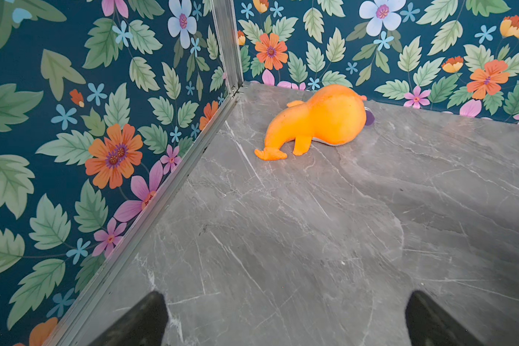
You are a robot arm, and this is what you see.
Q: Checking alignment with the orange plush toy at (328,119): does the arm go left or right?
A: Right
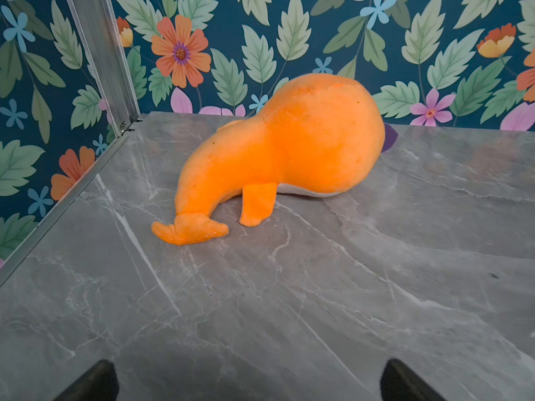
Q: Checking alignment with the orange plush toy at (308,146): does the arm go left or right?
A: Right
